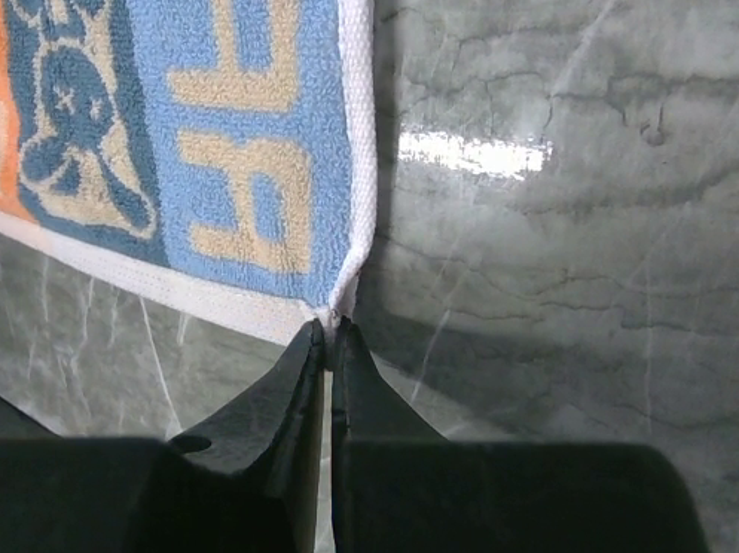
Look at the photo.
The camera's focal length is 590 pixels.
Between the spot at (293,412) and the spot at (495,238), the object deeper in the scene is the spot at (495,238).
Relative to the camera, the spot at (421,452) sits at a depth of 3.4 cm.
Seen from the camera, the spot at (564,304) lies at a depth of 11.9 cm.
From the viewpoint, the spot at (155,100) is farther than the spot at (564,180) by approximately 3.9 cm.
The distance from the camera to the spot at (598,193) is 10.7 cm.
